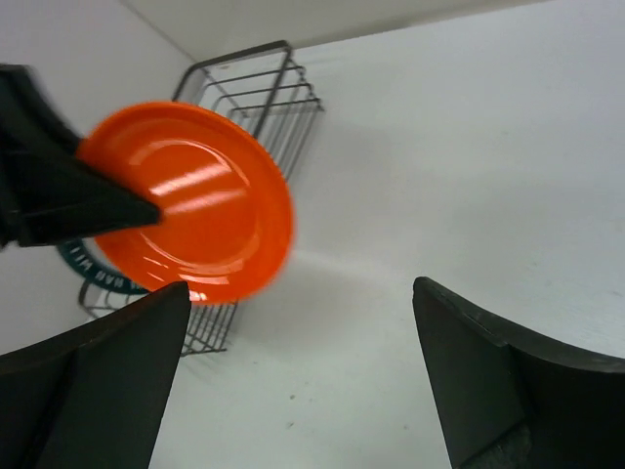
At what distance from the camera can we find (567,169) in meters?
0.331

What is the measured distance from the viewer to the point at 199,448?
1.503 feet

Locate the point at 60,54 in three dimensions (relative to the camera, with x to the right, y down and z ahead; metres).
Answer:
(-0.450, -0.324, 0.675)

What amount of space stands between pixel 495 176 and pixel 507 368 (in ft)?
1.088

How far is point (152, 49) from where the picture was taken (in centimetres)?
78.5

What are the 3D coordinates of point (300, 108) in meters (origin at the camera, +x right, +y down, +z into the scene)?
(-0.021, -0.194, 0.585)

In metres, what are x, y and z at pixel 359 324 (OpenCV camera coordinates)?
(0.046, 0.089, 0.394)

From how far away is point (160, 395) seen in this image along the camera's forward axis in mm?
119

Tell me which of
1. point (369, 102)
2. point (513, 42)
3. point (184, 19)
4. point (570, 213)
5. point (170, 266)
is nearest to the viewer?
point (170, 266)

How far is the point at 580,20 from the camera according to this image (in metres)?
0.374

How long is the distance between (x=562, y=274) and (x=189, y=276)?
291 mm

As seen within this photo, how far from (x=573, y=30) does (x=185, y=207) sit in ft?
1.324

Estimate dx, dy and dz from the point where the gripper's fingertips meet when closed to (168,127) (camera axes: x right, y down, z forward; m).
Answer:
(-0.082, -0.085, 0.081)

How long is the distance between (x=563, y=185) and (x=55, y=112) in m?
0.388

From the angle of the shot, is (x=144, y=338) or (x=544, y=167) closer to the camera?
(x=144, y=338)

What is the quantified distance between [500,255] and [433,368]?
250 millimetres

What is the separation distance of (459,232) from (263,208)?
206mm

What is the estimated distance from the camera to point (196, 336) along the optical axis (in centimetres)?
53.3

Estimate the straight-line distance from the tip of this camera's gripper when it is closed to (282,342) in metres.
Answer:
0.314

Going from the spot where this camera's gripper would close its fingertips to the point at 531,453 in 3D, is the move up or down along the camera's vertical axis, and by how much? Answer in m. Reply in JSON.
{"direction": "down", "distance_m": 0.021}

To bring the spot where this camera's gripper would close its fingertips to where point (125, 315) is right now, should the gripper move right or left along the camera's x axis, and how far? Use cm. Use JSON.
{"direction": "left", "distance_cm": 4.6}

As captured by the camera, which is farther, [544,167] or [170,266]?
[544,167]

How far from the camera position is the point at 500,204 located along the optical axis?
35.4 cm

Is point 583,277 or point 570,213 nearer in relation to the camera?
point 583,277

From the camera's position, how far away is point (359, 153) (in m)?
0.481

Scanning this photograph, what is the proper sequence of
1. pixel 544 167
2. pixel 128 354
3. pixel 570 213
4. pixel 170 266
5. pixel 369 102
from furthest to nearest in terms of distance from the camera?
pixel 369 102
pixel 544 167
pixel 570 213
pixel 170 266
pixel 128 354

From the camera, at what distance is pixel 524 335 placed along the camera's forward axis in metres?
0.087
